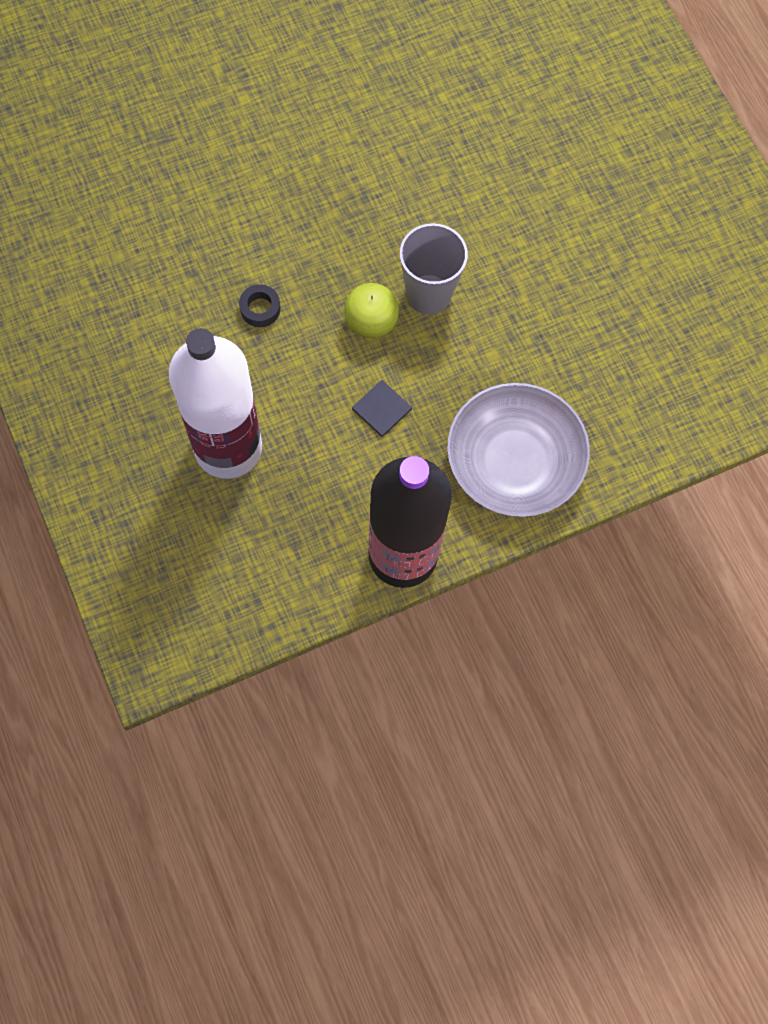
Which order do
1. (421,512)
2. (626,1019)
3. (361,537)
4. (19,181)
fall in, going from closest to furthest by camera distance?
(421,512) → (361,537) → (19,181) → (626,1019)

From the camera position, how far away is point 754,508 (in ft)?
8.101

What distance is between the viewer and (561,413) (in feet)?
5.313

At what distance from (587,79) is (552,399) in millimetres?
520

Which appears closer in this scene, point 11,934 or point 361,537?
point 361,537

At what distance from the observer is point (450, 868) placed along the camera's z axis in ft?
7.368

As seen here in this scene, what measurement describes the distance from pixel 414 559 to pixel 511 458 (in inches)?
9.80

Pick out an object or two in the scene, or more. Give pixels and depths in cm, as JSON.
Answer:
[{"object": "bowl", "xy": [518, 449], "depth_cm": 162.7}, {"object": "cup", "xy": [432, 263], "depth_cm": 167.7}]

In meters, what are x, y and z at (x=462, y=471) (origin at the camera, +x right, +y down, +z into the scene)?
(0.100, -0.051, 1.597)

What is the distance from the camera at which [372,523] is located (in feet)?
4.629

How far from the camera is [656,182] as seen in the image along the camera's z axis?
5.772ft

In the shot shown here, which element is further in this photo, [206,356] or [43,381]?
[43,381]

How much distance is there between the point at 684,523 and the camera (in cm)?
245.6

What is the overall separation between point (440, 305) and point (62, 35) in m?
0.694

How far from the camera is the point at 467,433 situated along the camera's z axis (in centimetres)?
161.9

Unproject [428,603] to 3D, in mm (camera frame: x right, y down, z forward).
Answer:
(85, 174, 2395)

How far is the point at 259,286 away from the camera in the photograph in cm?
167.4

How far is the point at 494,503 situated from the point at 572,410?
6.22 inches
